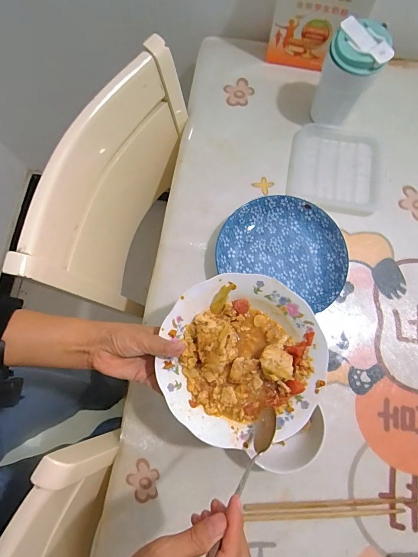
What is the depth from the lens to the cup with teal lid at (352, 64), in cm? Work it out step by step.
Edge pixels: (371, 19), (335, 125)
Physical size across the view ≈ 18.1 cm
Apparent size = sqrt((371 - 335)^2 + (125 - 19)^2) = 112 px
Focal length ≈ 320 px
Depth = focal length * physical size / apparent size = 320 * 18.1 / 112 = 51.7 cm
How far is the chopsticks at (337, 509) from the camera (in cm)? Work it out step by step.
Edge pixels: (243, 509), (412, 503)
Physical size across the view ≈ 23.2 cm
Apparent size = sqrt((412 - 243)^2 + (509 - 503)^2) = 169 px
Depth = focal length * physical size / apparent size = 320 * 23.2 / 169 = 43.9 cm
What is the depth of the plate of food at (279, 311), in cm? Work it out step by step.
Edge pixels: (241, 273), (241, 449)
Physical size across the view ≈ 20.7 cm
Apparent size = 449 - 273 = 176 px
Depth = focal length * physical size / apparent size = 320 * 20.7 / 176 = 37.6 cm
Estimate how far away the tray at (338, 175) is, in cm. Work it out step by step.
Edge pixels: (288, 169), (379, 169)
Physical size across the view ≈ 16.0 cm
Apparent size = 379 - 288 = 91 px
Depth = focal length * physical size / apparent size = 320 * 16.0 / 91 = 56.3 cm
